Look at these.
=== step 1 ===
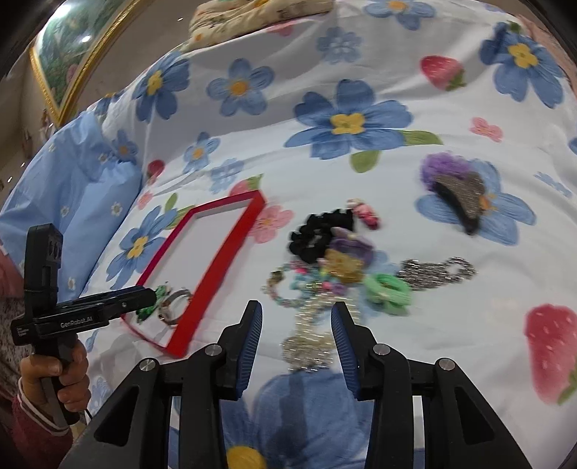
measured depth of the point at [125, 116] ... 23.0in.
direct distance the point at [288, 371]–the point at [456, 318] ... 6.1in.
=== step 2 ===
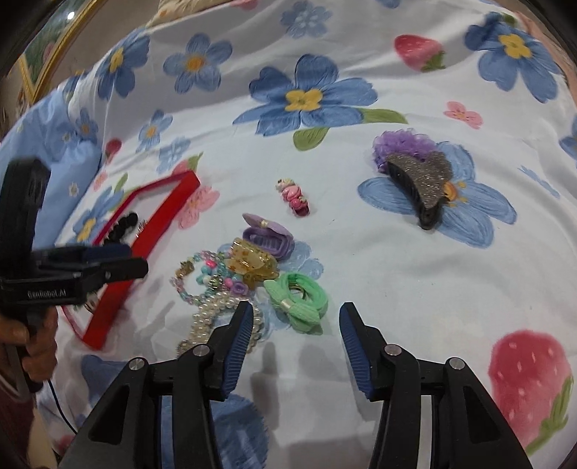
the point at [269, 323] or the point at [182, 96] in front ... The point at [269, 323].
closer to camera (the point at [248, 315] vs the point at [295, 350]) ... The point at [248, 315].
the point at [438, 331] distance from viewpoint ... 4.5in.
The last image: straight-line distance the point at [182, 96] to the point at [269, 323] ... 22.9in.
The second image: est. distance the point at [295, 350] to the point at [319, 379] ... 1.0in.
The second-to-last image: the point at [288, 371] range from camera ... 6.8in.
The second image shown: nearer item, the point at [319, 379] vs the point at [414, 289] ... The point at [319, 379].
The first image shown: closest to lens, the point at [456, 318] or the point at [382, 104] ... The point at [456, 318].
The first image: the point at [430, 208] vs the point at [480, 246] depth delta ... 2.5in.
